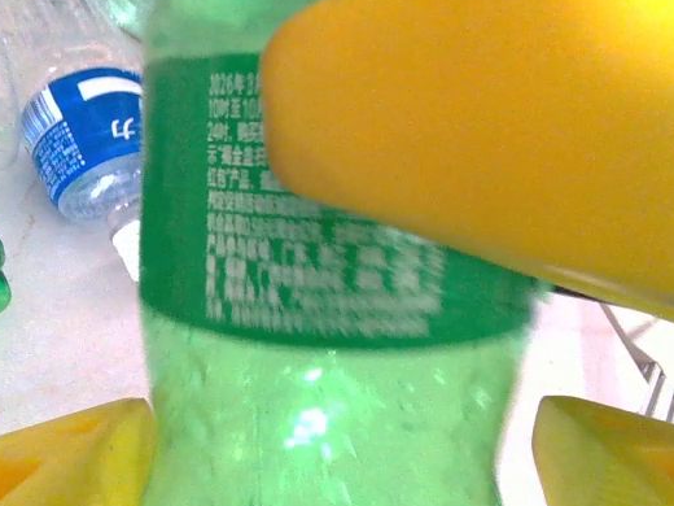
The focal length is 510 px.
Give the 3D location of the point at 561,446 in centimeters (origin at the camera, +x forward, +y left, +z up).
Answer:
(8.5, -3.7, -3.2)

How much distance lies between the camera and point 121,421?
0.272 ft

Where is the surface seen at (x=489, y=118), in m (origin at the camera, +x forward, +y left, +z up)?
(0.038, -0.011, 0.010)

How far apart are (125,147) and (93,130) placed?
14 mm

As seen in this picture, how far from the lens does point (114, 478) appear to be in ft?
0.263

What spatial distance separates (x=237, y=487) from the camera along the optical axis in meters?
0.071

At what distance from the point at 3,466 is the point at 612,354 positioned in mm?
620

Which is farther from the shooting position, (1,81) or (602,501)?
(1,81)

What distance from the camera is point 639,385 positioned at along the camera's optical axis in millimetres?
585

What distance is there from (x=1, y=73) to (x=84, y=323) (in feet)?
0.358

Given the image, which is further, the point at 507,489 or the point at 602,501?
the point at 507,489

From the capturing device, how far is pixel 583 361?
1.715 feet

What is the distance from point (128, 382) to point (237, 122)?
0.202 metres

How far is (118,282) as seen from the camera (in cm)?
24.8

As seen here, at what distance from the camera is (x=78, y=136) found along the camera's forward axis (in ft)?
0.680

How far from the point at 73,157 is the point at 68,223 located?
49 millimetres

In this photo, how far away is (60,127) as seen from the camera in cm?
20.8

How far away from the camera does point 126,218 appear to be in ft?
0.732

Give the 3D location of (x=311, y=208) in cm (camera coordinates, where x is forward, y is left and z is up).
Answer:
(6.1, 0.3, 0.5)

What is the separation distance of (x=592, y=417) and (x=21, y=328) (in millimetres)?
218

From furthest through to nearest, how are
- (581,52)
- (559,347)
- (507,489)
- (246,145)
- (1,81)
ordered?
(559,347) > (507,489) > (1,81) > (246,145) > (581,52)

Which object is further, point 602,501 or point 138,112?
point 138,112

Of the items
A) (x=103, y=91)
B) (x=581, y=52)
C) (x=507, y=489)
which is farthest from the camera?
(x=507, y=489)
